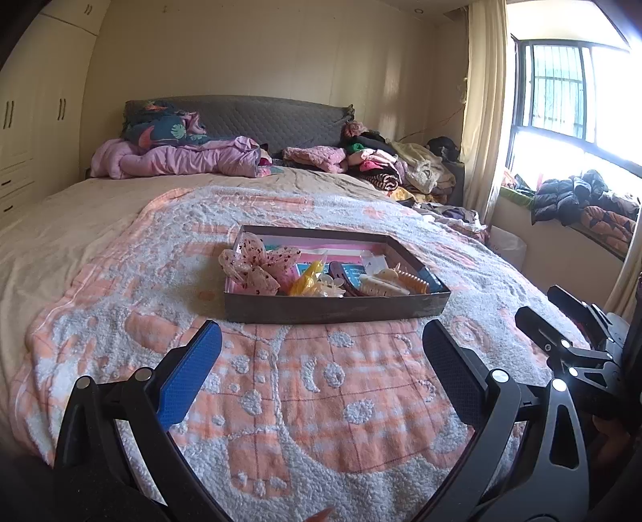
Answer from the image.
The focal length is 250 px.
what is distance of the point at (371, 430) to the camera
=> 6.6 inches
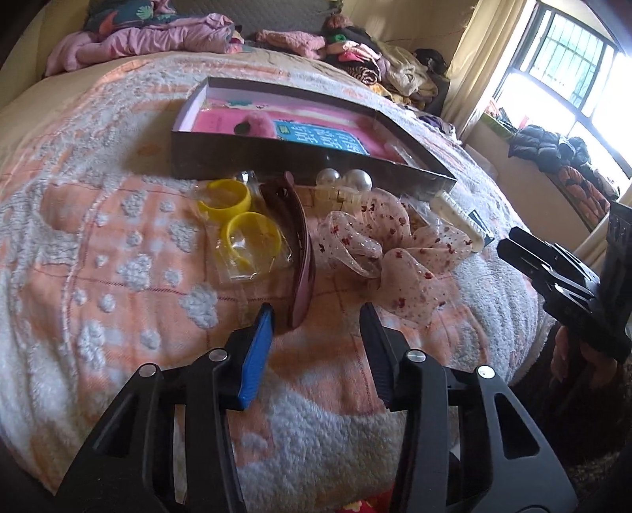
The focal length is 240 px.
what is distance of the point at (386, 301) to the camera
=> 5.2 inches
